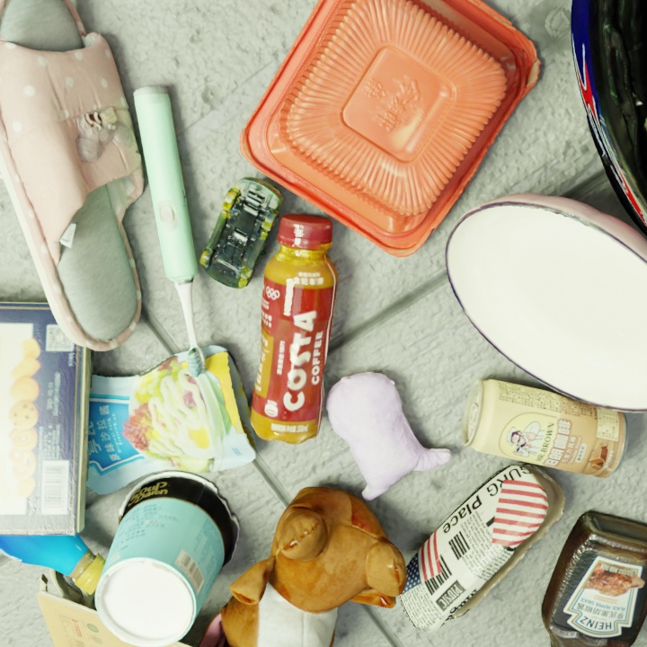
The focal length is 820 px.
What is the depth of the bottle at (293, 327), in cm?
64.3
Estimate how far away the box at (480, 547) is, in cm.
66.9
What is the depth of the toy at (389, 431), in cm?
67.0
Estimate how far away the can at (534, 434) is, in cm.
64.7
